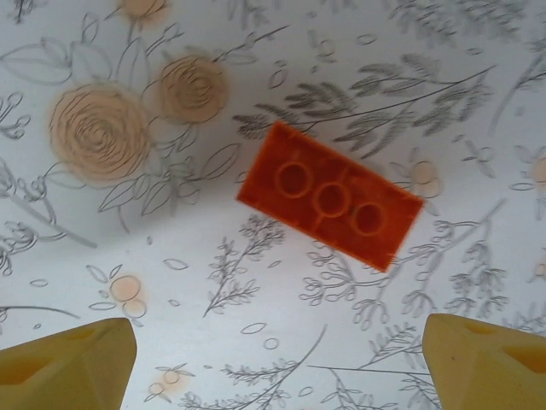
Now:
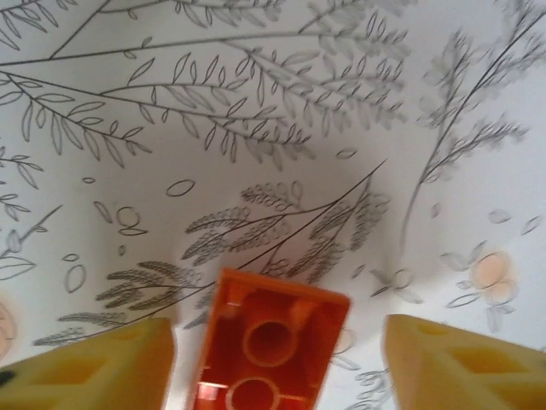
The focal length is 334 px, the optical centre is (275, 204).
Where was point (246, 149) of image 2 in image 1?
[414, 28]
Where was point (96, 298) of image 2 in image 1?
[285, 98]
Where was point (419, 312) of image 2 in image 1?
[490, 185]
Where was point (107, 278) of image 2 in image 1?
[297, 85]
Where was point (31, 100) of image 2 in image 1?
out of view
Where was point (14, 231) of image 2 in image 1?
[253, 32]
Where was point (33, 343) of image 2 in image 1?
[232, 117]
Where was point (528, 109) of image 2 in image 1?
out of view
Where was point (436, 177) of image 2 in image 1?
[527, 87]
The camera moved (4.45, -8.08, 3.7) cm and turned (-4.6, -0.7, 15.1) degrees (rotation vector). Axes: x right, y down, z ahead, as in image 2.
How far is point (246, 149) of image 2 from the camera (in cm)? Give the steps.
In image 1: (414, 28)
Lens distortion: small
With the camera's turn undone = (414, 28) rotated by (4.6, 0.7, -15.1) degrees = (369, -42)
Parallax in y = -42 - 149 = -191 px
Pixels from centre = -42 - 204 = -246 px
Depth = (focal length × move down - pixels from centre × move ahead) / parallax = (334 × (-8.08) - (-246) × 3.7) / (-191) = (-2698.72 - (-910.2)) / (-191) = -1788.52 / (-191) = 9.4 cm
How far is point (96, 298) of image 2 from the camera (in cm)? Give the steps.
In image 1: (285, 98)
Lens distortion: small
With the camera's turn undone = (285, 98) rotated by (4.6, 0.7, -15.1) degrees = (257, 69)
Parallax in y = 69 - 298 = -229 px
Pixels from centre = 69 - 204 = -135 px
Depth = (focal length × move down - pixels from centre × move ahead) / parallax = (334 × (-8.08) - (-135) × 3.7) / (-229) = (-2698.72 - (-499.5)) / (-229) = -2199.22 / (-229) = 9.6 cm
